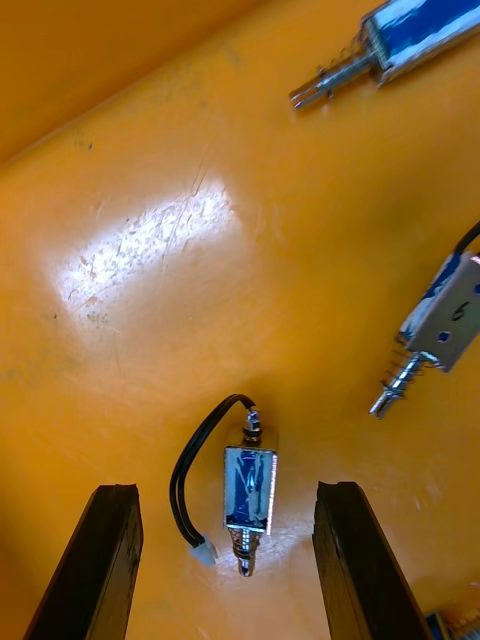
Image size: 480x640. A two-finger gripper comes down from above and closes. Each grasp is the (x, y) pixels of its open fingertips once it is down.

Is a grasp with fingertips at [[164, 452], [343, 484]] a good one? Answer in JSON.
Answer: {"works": true}

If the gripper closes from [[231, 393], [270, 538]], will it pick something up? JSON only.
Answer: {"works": false, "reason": "finger_hits_object"}

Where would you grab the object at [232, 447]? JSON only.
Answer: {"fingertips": [[197, 485], [309, 496]]}

